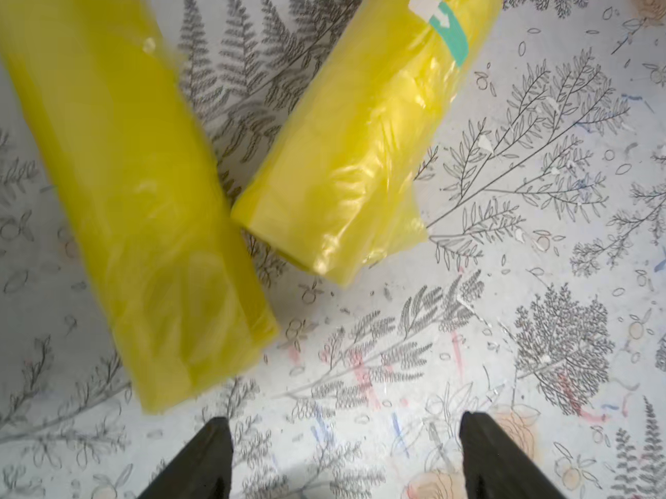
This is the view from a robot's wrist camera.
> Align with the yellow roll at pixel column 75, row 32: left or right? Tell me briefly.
Hmm, left.
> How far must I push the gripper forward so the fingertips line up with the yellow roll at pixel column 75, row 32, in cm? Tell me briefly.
Around 5.3 cm to go.
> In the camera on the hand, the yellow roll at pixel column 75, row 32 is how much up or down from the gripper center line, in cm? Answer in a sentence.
Go 9.1 cm up.
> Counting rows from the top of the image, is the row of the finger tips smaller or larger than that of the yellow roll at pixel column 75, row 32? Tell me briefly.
The row number is larger for the finger tips.
